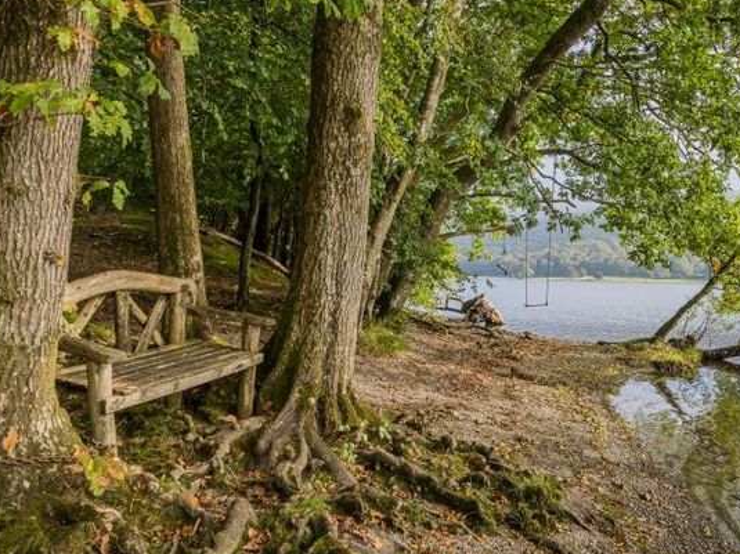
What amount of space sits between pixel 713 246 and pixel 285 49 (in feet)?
36.8

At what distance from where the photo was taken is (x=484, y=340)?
18.9 m

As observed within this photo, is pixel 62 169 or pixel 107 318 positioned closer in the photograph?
pixel 62 169

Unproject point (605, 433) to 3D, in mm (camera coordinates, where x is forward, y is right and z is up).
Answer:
(10060, 4187, -2786)

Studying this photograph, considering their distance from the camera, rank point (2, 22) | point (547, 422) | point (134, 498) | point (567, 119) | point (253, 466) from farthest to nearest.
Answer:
point (567, 119)
point (547, 422)
point (253, 466)
point (134, 498)
point (2, 22)

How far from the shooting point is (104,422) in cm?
428

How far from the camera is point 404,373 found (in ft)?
37.4

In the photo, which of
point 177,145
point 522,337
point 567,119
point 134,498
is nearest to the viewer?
point 134,498

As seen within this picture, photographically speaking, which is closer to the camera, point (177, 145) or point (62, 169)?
point (62, 169)

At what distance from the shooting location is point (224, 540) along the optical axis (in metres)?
3.86

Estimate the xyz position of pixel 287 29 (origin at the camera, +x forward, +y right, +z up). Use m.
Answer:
(9.48, -1.24, 3.82)

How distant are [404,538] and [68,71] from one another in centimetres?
385

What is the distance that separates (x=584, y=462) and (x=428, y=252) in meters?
6.27

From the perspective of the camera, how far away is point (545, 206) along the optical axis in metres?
11.9

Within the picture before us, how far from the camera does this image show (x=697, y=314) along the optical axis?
82.0 ft

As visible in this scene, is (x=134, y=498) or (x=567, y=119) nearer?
(x=134, y=498)

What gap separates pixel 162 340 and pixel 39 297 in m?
2.89

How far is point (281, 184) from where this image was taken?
1337 centimetres

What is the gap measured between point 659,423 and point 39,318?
1204cm

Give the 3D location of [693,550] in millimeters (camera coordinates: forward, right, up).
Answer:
(6218, 3643, -3093)

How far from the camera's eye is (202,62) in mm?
8704

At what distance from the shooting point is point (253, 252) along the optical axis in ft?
45.9

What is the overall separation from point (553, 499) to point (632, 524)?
50.7 inches
